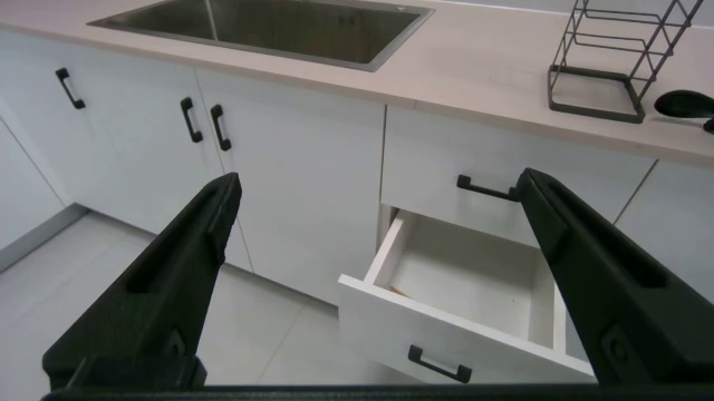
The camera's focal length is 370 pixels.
> What is the Euclidean distance between the sink located at 268,27 and pixel 286,39? Use a full sentence. Not visible? Then just say "absent".
The vector from the sink located at 268,27 to pixel 286,39 has a length of 6.1 cm.
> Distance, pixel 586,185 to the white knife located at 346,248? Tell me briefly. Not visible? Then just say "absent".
absent
> distance camera pixel 493,290
Use a full sentence.
The estimated depth of pixel 493,290 from the camera is 76.5 cm.
> How far from the camera would you say pixel 171,128 is? Tell me briefly.
The image puts pixel 171,128 at a depth of 80.7 cm.
